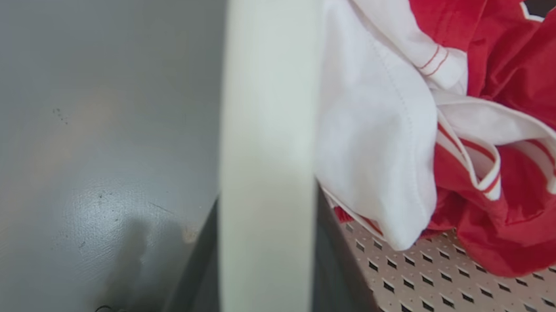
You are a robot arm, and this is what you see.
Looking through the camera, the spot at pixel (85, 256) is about 36.5 centimeters away.
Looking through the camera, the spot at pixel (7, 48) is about 27.5 centimeters away.
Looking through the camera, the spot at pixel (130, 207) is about 36.4 centimeters away.
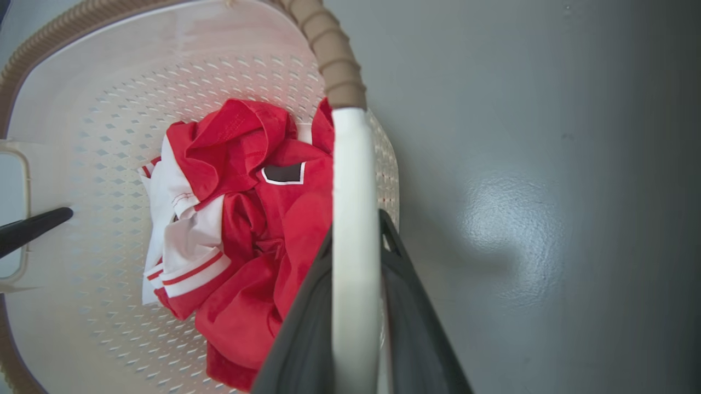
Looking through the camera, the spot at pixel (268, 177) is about 18.6 centimeters away.
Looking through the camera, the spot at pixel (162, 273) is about 17.1 centimeters away.
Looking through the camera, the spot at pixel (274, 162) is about 19.2 centimeters away.
